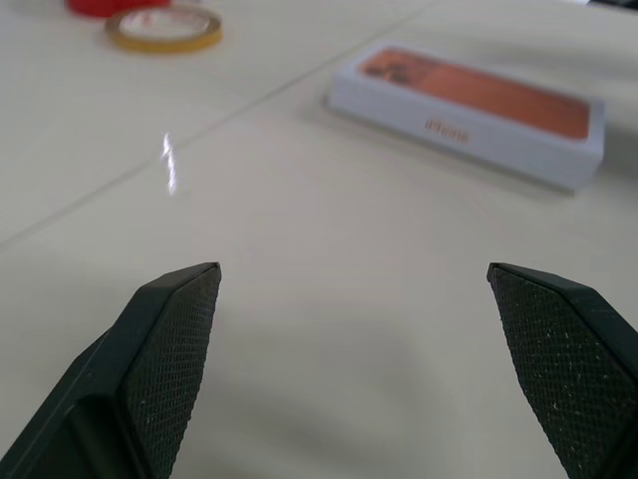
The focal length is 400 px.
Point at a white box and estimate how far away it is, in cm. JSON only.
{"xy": [468, 129], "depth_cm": 25.4}
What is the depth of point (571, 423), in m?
0.07
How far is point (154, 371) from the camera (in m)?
0.06
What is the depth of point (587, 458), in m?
0.07
